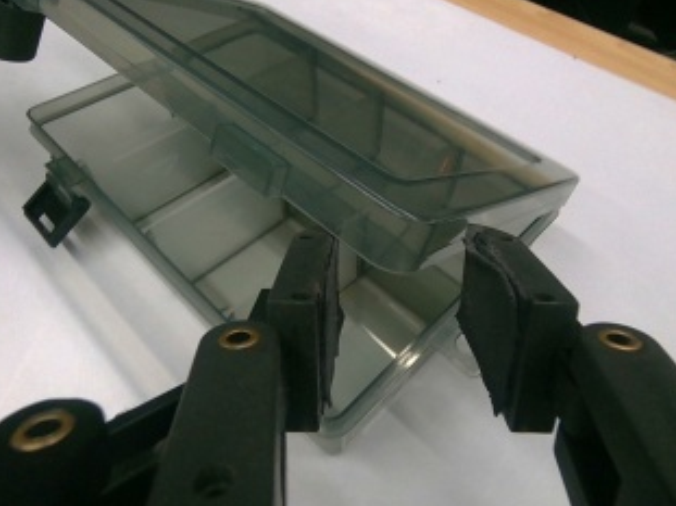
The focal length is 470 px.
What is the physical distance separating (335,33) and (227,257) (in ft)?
0.690

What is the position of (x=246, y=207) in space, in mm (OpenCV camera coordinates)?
(-38, -19, 204)

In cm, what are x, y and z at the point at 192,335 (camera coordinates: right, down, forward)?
(-5.8, 3.3, 19.3)

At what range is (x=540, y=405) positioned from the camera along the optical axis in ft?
0.249

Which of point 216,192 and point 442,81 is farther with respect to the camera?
point 442,81

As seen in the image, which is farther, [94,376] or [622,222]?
[622,222]

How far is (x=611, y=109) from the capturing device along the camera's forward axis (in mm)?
290

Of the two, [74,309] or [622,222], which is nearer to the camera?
[74,309]

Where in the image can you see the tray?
(177,200)

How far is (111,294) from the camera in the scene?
0.205 m

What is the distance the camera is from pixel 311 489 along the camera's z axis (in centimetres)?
15.7

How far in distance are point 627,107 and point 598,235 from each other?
12.1 cm

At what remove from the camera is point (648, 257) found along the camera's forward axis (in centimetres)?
21.8

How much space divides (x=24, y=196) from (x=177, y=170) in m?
0.078

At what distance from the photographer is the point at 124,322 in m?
0.197

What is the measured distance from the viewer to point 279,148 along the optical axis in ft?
0.349

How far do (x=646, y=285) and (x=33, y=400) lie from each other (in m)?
0.257

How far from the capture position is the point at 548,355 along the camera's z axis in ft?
0.242
